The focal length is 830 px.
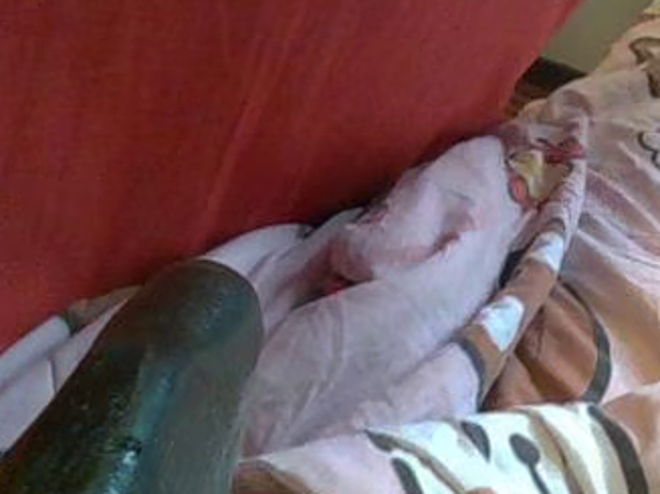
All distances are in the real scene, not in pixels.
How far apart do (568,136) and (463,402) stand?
14.71 inches

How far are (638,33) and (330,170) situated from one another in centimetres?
59.5

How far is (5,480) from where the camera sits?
0.07m

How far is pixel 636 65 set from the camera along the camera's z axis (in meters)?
0.86

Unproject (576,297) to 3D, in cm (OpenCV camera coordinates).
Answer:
(16.8, 3.5, 54.0)

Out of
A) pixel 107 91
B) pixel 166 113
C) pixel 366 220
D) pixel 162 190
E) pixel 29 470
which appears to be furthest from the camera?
pixel 366 220

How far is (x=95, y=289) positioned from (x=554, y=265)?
0.29 meters

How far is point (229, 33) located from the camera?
1.069ft

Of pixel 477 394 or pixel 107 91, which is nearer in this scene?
pixel 107 91

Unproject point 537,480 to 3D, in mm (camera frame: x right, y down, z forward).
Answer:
(97, 111, 372)

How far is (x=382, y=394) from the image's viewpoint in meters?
0.39

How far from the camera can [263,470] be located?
0.32 meters

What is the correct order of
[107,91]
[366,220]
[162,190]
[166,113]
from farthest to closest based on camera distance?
[366,220]
[162,190]
[166,113]
[107,91]

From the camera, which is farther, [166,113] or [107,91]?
[166,113]

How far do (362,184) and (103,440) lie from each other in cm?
50.8

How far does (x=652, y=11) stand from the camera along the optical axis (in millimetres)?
978

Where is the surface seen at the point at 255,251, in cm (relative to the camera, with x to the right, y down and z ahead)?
(-4.5, 0.3, 50.0)

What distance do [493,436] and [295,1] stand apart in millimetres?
216

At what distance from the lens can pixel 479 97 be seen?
1.990 feet

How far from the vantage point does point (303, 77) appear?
0.40 meters

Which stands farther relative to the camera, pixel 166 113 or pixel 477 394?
pixel 477 394

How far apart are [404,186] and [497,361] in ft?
0.49

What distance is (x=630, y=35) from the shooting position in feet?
3.07
